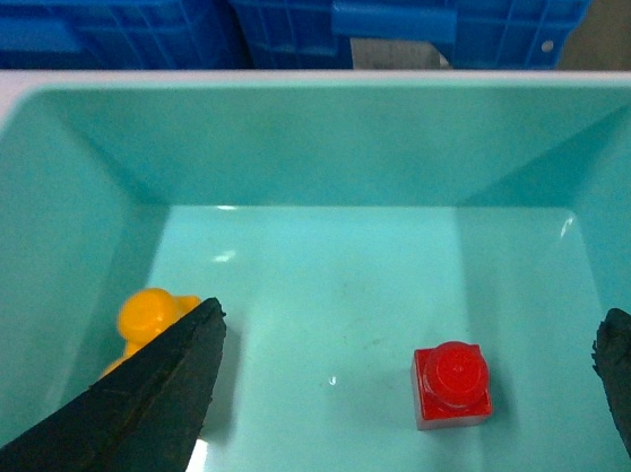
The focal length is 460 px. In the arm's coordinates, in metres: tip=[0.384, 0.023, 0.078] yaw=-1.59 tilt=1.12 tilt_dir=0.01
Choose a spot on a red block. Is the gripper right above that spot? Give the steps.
Red block: at (452, 385)
Going straight down, the gripper lands at: (400, 429)
Error right in the image ≈ 0.020 m
Error up in the image ≈ 0.007 m
Image right, in the arm's axes = (cos(yaw), sin(yaw)) = (cos(-1.59), sin(-1.59)) = (-0.019, -1.000)
Image up, in the arm's axes = (-sin(yaw), cos(yaw)) = (1.000, -0.019)
Move = error right × image right + error up × image up = 0.020 × (-0.019, -1.000) + 0.007 × (1.000, -0.019) = (0.007, -0.020) m
Target = tip + move = (0.384, 0.023) + (0.007, -0.020) = (0.391, 0.003) m
Length of the move = √(0.007² + (-0.020)²) = 0.021 m
Lined up (within 0.02 m)? 0.021 ≥ 0.02, so no
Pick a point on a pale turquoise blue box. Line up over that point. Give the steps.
Pale turquoise blue box: at (340, 148)
Going straight down, the gripper lands at: (400, 429)
Error right in the image ≈ -0.032 m
Error up in the image ≈ 0.132 m
Image right, in the arm's axes = (cos(yaw), sin(yaw)) = (cos(-1.59), sin(-1.59)) = (-0.019, -1.000)
Image up, in the arm's axes = (-sin(yaw), cos(yaw)) = (1.000, -0.019)
Move = error right × image right + error up × image up = -0.032 × (-0.019, -1.000) + 0.132 × (1.000, -0.019) = (0.133, 0.029) m
Target = tip + move = (0.384, 0.023) + (0.133, 0.029) = (0.517, 0.052) m
Length of the move = √(0.133² + 0.029²) = 0.136 m
Already lined up (within 0.02 m)? 0.136 ≥ 0.02, so no
